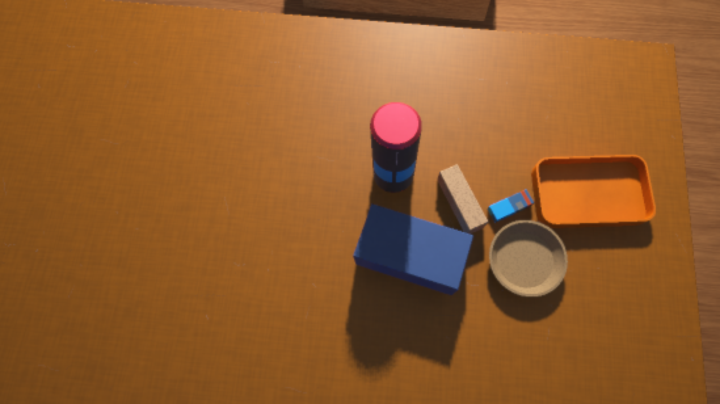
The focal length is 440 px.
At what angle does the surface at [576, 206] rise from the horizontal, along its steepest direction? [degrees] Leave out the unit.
0
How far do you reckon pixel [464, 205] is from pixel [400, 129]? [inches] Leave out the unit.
5.6
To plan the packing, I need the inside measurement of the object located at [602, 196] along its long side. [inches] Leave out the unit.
5.4
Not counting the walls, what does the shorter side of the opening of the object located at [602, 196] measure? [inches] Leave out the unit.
3.3
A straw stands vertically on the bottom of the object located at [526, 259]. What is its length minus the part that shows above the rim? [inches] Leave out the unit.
0.5
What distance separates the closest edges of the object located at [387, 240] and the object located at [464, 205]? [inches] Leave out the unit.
0.5
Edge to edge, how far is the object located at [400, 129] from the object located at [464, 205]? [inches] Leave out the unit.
1.2
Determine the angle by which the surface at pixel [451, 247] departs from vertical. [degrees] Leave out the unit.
90
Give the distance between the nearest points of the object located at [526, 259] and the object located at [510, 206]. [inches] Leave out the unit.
0.5
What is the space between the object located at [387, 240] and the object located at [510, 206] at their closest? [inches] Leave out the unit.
1.9
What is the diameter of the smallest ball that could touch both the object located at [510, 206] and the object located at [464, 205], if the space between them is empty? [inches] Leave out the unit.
0.6
